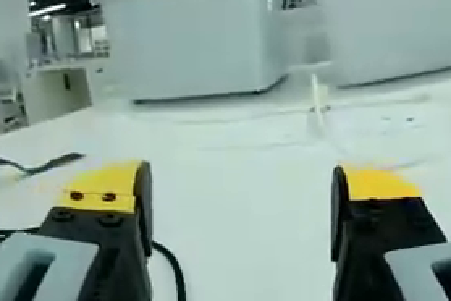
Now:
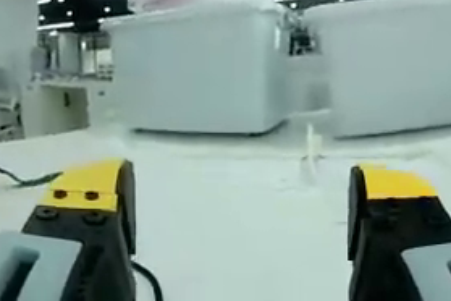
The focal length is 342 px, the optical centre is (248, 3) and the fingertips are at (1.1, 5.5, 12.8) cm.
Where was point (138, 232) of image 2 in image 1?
[153, 224]
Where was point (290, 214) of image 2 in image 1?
[302, 170]
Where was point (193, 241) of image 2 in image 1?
[208, 212]
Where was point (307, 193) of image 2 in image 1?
[316, 147]
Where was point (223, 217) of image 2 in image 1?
[235, 181]
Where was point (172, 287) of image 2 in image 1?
[192, 265]
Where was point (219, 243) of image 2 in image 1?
[234, 210]
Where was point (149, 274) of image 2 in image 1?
[168, 253]
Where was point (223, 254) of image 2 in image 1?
[240, 222]
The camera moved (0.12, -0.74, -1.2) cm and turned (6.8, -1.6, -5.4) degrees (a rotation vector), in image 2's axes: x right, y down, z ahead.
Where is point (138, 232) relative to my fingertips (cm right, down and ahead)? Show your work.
Match in image 1: (153, 224)
Lens distortion: too large to triangulate
Depth: about 24.8 cm
Right of the camera: about -10.1 cm
Down from the camera: about 20.8 cm
From the fingertips = (right, down, depth) - fingertips = (-10.1, 20.8, 24.8) - (1.1, 5.5, 12.8) = (-11.2, 15.3, 12.0) cm
If I closed now, would that point be between the fingertips? no
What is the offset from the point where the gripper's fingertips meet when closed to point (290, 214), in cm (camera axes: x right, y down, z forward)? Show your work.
Match in image 1: (302, 170)
Lens distortion: too large to triangulate
Depth: about 28.8 cm
Right of the camera: about 4.0 cm
Down from the camera: about 20.7 cm
From the fingertips = (right, down, depth) - fingertips = (4.0, 20.7, 28.8) - (1.1, 5.5, 12.8) = (2.9, 15.2, 16.0) cm
If I closed now, would that point be between the fingertips? no
